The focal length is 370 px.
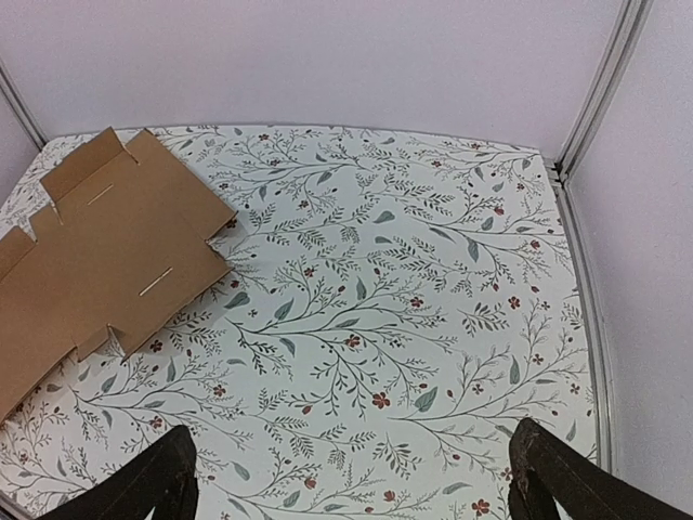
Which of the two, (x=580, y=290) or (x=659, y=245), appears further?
(x=580, y=290)

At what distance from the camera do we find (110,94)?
0.587 metres

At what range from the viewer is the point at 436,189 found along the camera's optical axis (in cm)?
53.7

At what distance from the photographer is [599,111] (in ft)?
1.543

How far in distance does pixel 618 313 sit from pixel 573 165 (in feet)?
0.980

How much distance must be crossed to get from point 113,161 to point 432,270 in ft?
1.982

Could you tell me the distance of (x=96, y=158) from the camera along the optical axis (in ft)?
1.877

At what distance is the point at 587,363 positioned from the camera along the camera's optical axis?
382mm

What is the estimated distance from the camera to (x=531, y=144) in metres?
0.588

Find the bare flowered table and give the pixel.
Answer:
(412,326)

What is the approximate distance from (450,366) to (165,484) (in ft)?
1.191

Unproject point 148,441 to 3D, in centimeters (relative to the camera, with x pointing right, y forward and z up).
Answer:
(-22.7, 34.4, -20.9)

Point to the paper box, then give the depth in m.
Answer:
(109, 244), 0.495 m

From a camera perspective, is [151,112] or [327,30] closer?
[327,30]

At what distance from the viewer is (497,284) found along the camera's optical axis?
17.61 inches

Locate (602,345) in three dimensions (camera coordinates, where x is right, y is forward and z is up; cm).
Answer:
(33.0, 39.3, -11.3)

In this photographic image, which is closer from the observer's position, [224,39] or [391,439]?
[391,439]

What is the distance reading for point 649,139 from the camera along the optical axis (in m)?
0.358

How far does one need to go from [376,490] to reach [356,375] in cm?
12.7
